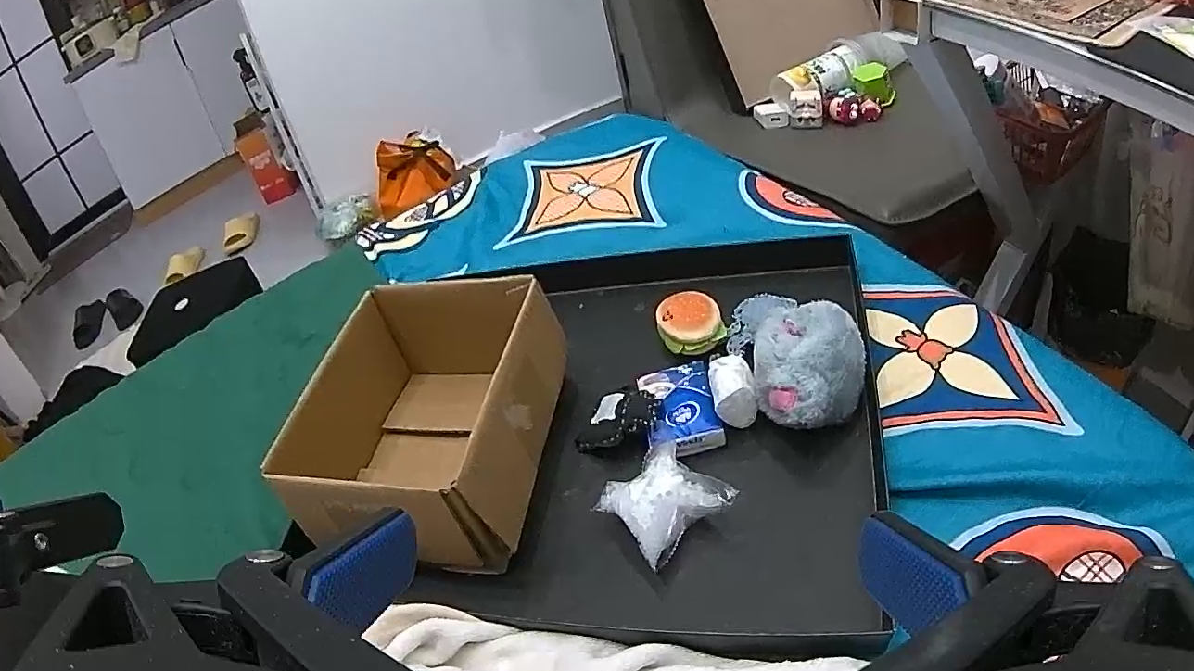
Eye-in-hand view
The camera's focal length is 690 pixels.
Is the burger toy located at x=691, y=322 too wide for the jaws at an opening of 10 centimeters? no
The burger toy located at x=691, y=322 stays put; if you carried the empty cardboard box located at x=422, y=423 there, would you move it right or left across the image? right
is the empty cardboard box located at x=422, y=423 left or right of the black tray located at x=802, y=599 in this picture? left
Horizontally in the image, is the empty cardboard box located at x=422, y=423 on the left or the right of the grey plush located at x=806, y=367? left
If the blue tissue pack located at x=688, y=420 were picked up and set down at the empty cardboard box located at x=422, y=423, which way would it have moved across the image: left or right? left
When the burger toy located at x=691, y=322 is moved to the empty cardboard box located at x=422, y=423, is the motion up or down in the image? down
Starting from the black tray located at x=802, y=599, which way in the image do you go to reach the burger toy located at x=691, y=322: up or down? up
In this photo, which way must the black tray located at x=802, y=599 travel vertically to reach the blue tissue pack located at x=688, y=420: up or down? up
